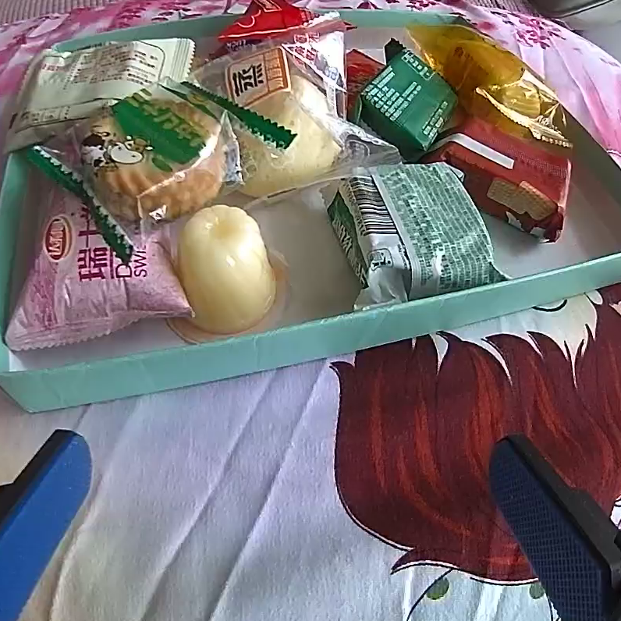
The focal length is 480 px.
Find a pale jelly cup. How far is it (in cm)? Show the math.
Pixel: (226, 262)
Endpoints: (181, 285), (268, 254)
Size in pixels = √((268 − 181)² + (285 − 254)²) = 92 px
True size ≈ 3.0 cm
Depth = focal length × true size / size in pixels = 480 × 3.0 / 92 = 15.7 cm
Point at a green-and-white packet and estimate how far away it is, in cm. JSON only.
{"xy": [413, 231], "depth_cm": 16.4}
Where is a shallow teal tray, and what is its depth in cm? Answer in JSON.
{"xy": [198, 368], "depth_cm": 14.8}
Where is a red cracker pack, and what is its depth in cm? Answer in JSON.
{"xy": [507, 180], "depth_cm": 18.9}
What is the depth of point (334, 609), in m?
0.117
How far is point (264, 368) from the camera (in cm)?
15.9
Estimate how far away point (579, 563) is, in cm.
6.2
